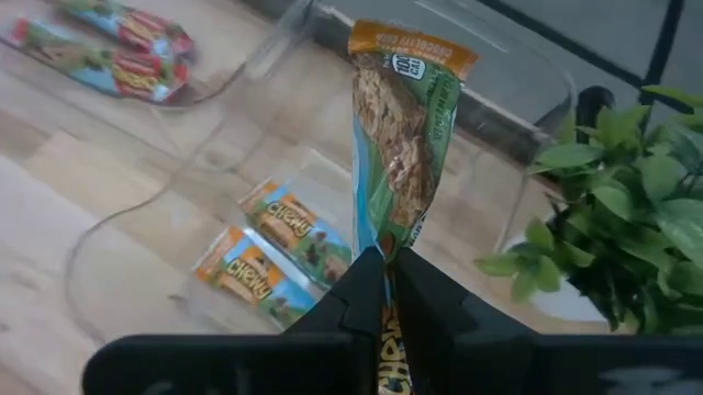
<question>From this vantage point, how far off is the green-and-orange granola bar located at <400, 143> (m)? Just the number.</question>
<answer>0.108</answer>
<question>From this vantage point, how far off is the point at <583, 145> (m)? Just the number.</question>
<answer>0.192</answer>
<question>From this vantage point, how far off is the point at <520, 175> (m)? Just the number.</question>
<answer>0.325</answer>
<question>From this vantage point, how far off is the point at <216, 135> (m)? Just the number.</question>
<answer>0.288</answer>
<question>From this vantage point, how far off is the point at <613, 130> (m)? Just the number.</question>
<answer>0.182</answer>
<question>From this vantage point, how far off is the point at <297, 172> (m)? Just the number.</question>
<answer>0.287</answer>
